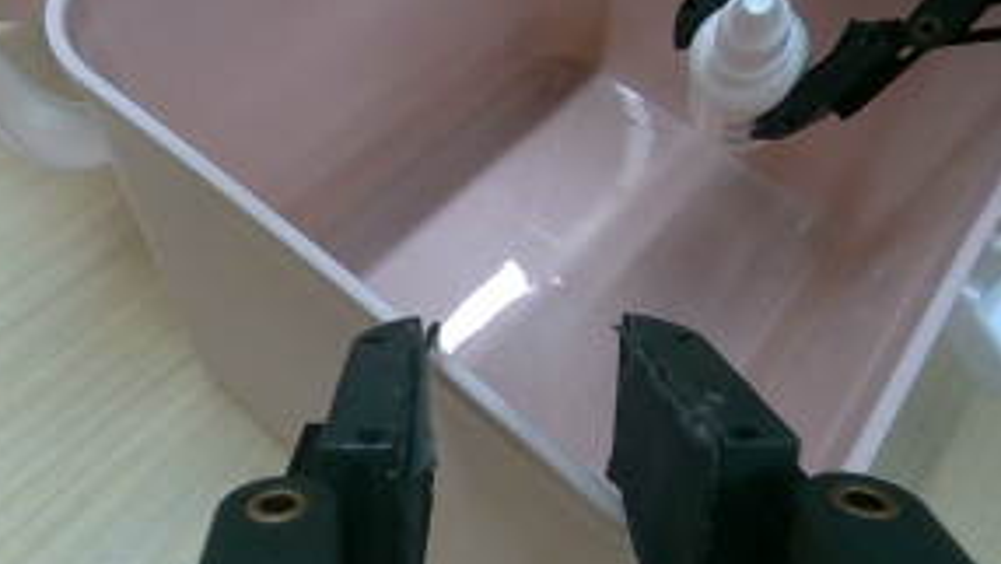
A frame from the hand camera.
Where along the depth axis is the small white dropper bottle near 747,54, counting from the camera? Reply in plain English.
In camera coordinates, the small white dropper bottle near 747,54 has a depth of 19.3 cm.
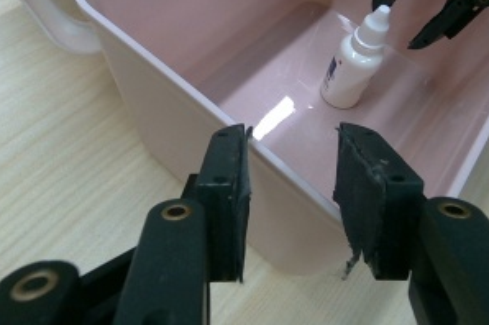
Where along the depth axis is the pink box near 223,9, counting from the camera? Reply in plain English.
In camera coordinates, the pink box near 223,9 has a depth of 23.3 cm.
